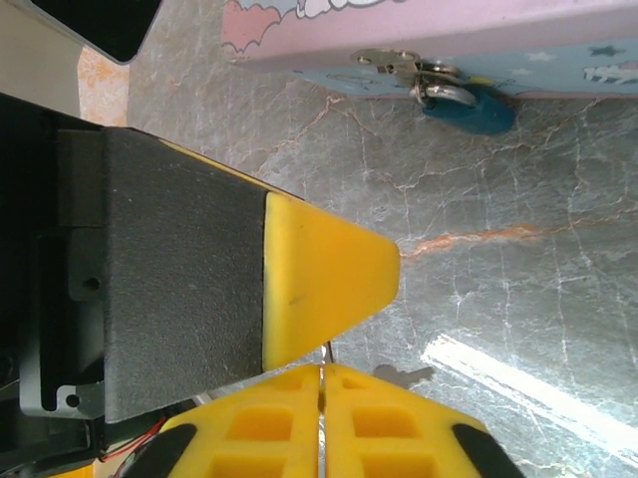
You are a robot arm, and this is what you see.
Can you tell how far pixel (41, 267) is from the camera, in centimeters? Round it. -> Approximately 8 centimeters.
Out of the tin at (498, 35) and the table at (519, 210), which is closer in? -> The tin.
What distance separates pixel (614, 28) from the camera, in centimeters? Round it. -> Approximately 7 centimeters.
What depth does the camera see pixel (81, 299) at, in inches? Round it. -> Approximately 3 inches.
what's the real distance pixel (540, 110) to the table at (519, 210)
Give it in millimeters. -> Approximately 36 millimeters.
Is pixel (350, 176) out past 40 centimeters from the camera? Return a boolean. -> False
